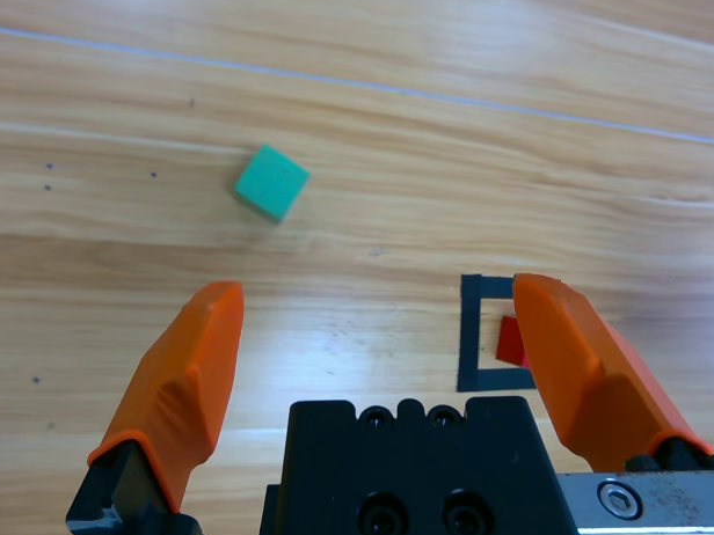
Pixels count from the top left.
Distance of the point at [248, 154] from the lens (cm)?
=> 35.7 centimeters
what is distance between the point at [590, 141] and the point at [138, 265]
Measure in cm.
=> 41.9 centimeters
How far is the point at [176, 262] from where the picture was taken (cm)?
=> 34.1 centimeters
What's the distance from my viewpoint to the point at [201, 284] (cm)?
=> 34.5 centimeters
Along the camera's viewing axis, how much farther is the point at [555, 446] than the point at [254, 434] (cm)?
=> 6.3 centimeters
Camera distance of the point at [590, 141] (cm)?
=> 44.0 centimeters
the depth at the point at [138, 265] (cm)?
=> 33.4 centimeters
